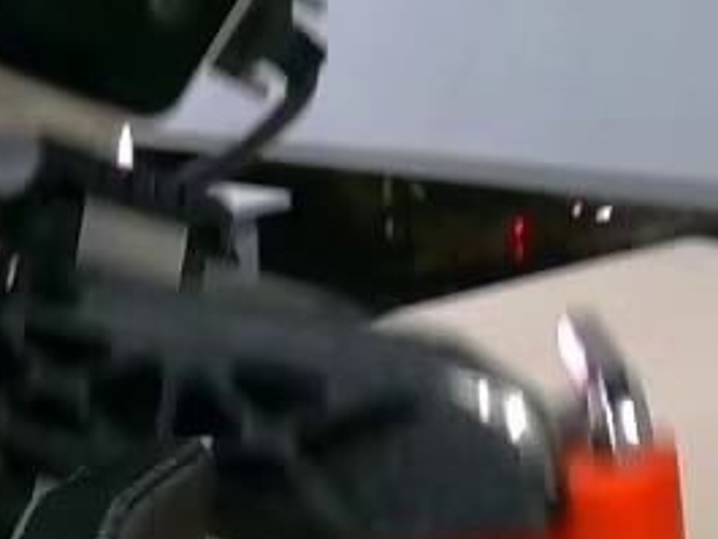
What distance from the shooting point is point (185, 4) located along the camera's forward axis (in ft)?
0.556

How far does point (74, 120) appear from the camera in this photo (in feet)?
0.559

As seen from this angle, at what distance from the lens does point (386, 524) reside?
0.106m

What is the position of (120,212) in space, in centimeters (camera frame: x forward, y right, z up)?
(14.8, -3.2, 0.7)

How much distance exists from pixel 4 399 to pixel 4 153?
33 millimetres

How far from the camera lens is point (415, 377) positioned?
10.7cm

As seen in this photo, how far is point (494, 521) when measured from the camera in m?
0.100

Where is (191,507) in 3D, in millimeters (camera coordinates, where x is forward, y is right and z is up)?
(87, -14, -20)

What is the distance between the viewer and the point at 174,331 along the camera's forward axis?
125 millimetres

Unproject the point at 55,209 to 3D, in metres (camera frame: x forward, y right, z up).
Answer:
(0.141, -0.039, 0.007)

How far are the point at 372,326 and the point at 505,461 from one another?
24mm

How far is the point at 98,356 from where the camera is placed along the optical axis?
0.421 ft

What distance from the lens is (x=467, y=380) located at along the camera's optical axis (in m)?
0.106

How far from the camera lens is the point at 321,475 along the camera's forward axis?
11.1cm
